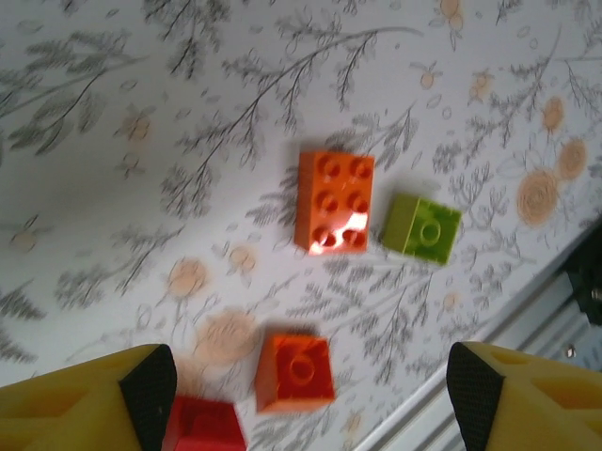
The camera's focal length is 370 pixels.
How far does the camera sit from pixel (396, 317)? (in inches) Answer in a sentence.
Seen from the camera, pixel (396, 317) lies at a depth of 8.7 in.
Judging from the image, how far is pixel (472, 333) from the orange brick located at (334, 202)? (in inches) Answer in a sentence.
The distance of pixel (472, 333) from the orange brick located at (334, 202) is about 6.0 in.
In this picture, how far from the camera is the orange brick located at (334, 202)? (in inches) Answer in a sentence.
The distance between the lens and the orange brick located at (334, 202) is 6.7 in.
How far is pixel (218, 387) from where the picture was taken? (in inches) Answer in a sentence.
By my estimate, pixel (218, 387) is 7.3 in from the camera.
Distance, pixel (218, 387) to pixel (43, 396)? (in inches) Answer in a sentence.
The vector from pixel (218, 387) to pixel (43, 396) has a length of 5.0 in.
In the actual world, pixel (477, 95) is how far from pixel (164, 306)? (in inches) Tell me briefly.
Straight-line distance, pixel (477, 95) to pixel (164, 306): 8.2 in.
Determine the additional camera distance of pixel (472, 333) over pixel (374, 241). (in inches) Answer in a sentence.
The distance from the camera to pixel (472, 333) minus the distance to pixel (374, 241) comes out to 1.6 in.
